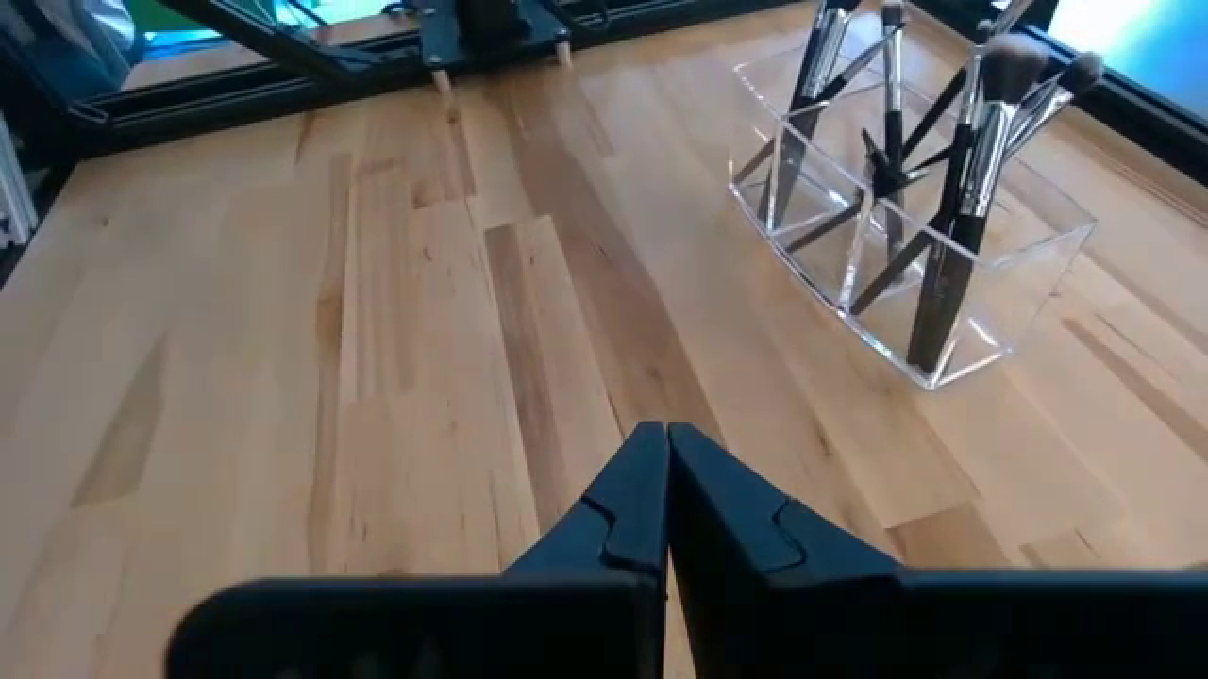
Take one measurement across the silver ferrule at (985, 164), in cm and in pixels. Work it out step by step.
Actual size ≈ 4.3 cm
Endpoints: (972, 214), (1002, 103)
Apparent size = √((1002 - 972)² + (214 - 103)²) = 115 px
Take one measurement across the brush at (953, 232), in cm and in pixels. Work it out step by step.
Actual size ≈ 13.5 cm
Endpoints: (909, 361), (1022, 37)
Apparent size = √((1022 - 909)² + (361 - 37)²) = 343 px
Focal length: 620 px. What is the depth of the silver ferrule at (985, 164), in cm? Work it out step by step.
Distance from the camera = focal length × actual size / apparent size = 620 × 4.3 / 115 = 23.2 cm
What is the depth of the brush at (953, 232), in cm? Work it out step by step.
Distance from the camera = focal length × actual size / apparent size = 620 × 13.5 / 343 = 24.4 cm
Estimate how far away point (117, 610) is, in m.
0.244
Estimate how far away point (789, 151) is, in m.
0.322
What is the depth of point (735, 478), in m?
0.082
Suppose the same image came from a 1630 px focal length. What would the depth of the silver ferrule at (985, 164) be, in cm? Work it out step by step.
Distance from the camera = focal length × actual size / apparent size = 1630 × 4.3 / 115 = 60.9 cm
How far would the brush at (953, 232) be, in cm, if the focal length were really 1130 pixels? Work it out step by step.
Distance from the camera = focal length × actual size / apparent size = 1130 × 13.5 / 343 = 44.5 cm
